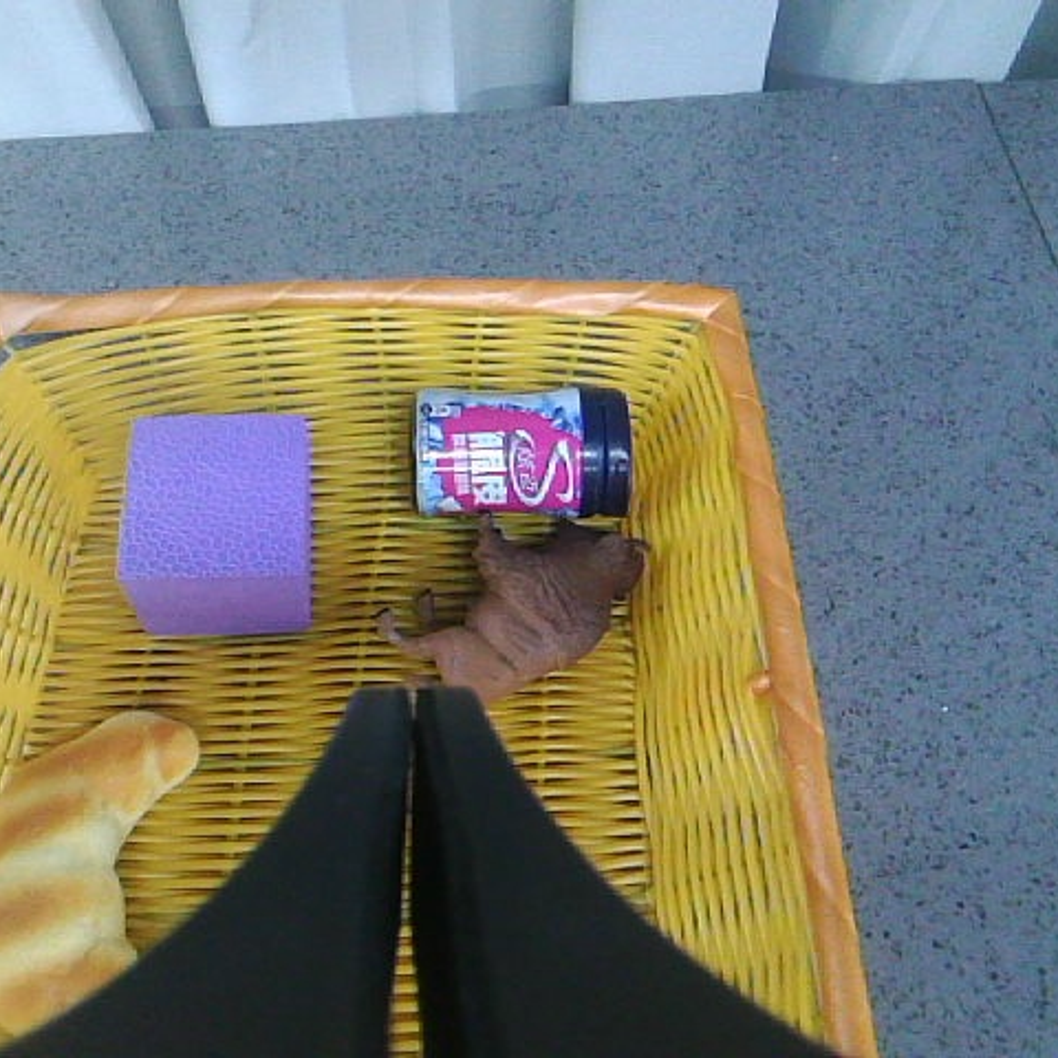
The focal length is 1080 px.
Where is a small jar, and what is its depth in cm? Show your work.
Position in the image: (534, 452)
Endpoints: (415, 451), (631, 451)
Apparent size = 631 - 415 = 216 px
True size ≈ 7.7 cm
Distance from the camera = focal length × true size / apparent size = 1080 × 7.7 / 216 = 38.5 cm
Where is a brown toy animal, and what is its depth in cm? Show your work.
Position in the image: (538, 618)
Endpoints: (441, 675), (594, 529)
Apparent size = √((594 - 441)² + (675 - 529)²) = 211 px
True size ≈ 7.7 cm
Distance from the camera = focal length × true size / apparent size = 1080 × 7.7 / 211 = 39.4 cm
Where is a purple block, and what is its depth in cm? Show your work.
Position in the image: (214, 523)
Endpoints: (213, 415), (213, 633)
Apparent size = 633 - 415 = 218 px
True size ≈ 7.7 cm
Distance from the camera = focal length × true size / apparent size = 1080 × 7.7 / 218 = 38.1 cm
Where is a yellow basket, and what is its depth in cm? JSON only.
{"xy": [671, 750], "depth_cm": 35.9}
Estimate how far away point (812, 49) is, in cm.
54.0
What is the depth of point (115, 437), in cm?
42.7
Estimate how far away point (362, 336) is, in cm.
41.2
